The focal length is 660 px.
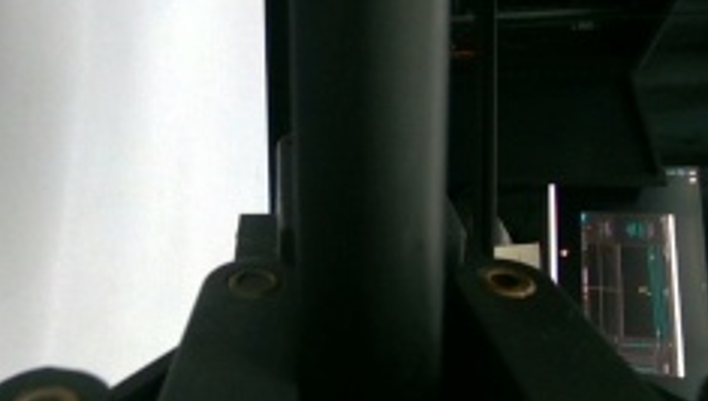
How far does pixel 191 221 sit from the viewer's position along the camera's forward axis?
10.11 inches

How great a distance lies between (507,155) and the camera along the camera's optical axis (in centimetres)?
169.9

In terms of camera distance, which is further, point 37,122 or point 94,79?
point 94,79

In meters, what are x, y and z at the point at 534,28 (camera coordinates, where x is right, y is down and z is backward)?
(0.518, -0.499, -1.914)

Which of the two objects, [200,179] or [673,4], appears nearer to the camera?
[200,179]

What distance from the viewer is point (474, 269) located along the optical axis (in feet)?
0.26

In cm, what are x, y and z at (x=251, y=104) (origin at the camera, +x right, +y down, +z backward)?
(-5.1, -4.8, -31.8)

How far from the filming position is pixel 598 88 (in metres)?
1.84

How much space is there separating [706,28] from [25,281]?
7.592 ft

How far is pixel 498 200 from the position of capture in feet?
5.61

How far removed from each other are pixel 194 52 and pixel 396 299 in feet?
0.72

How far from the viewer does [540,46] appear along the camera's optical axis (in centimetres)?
192.4

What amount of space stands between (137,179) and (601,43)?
1916mm

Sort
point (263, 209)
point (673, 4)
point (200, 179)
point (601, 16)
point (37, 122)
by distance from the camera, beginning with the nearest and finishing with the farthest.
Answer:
point (37, 122) → point (200, 179) → point (263, 209) → point (673, 4) → point (601, 16)

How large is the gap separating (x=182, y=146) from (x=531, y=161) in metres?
1.52

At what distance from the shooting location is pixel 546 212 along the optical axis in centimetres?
169.7

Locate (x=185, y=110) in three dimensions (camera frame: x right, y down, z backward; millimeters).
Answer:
(-66, -35, -250)

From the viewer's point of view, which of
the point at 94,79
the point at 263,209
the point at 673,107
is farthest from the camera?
the point at 673,107

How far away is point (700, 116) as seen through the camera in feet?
6.79

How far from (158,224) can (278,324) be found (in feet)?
0.57

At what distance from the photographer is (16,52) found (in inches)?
6.19

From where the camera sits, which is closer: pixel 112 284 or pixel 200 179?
pixel 112 284

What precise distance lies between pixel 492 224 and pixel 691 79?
4.170ft
